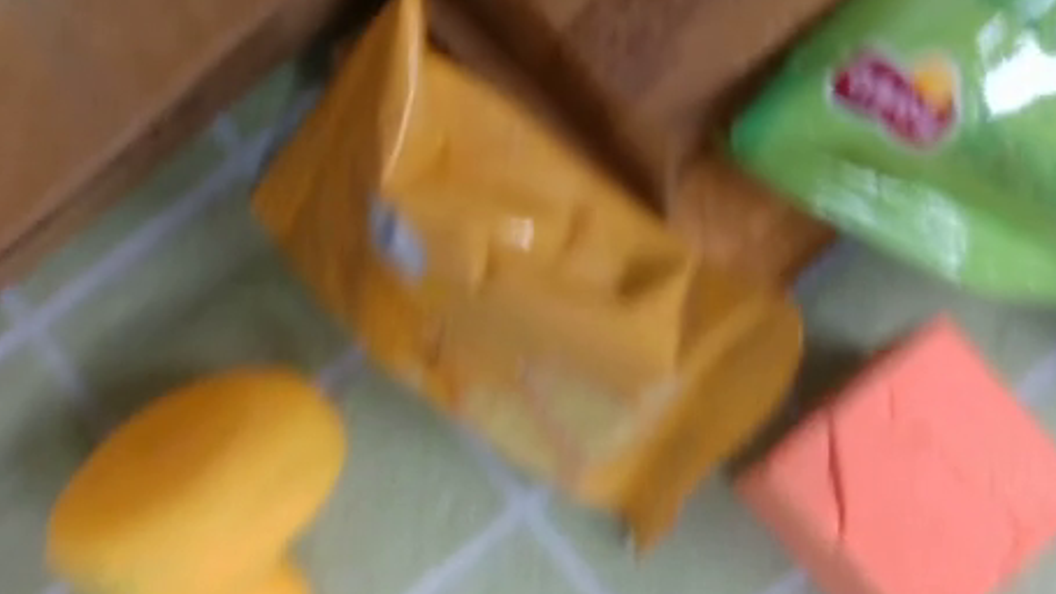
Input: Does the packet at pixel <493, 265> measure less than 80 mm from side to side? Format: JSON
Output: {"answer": true}
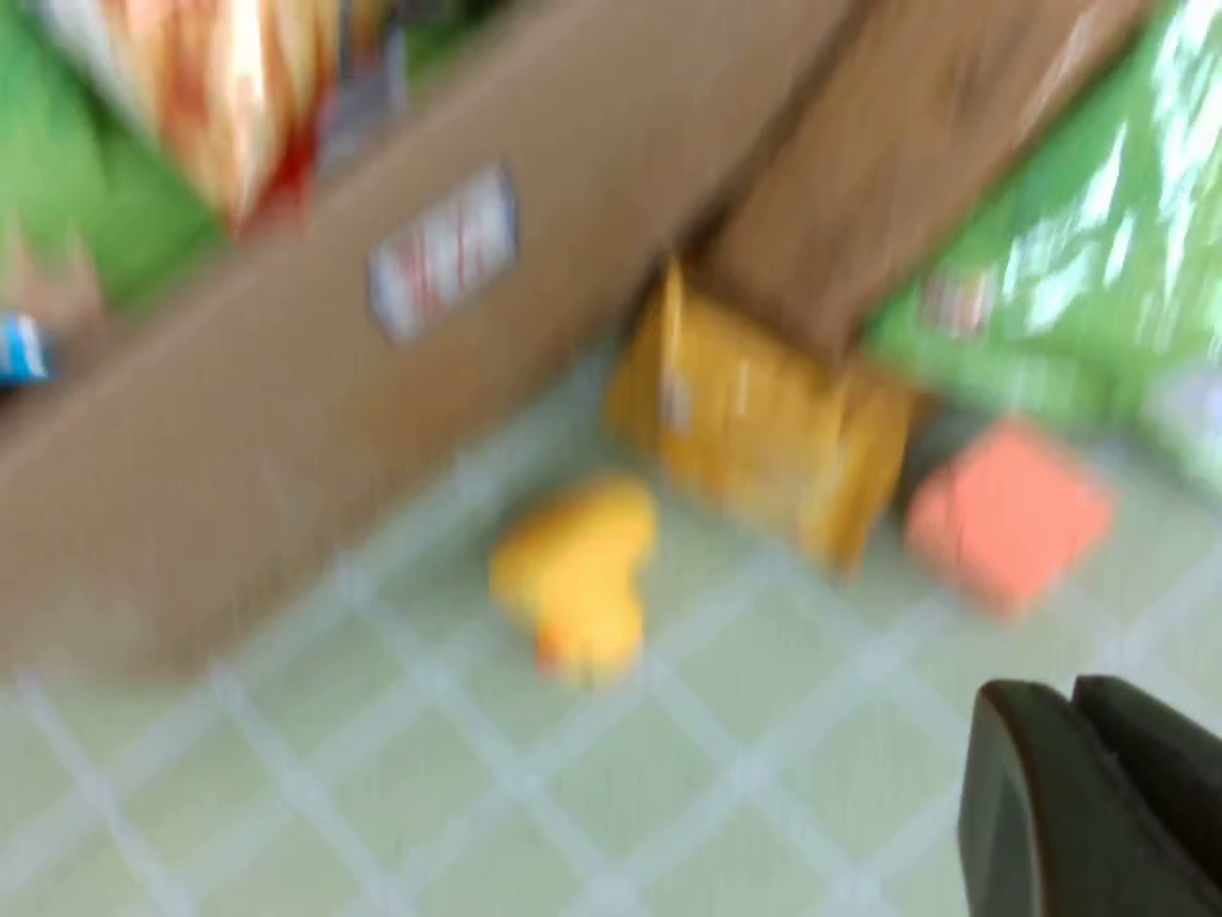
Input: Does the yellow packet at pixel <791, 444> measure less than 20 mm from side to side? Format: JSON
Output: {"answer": false}
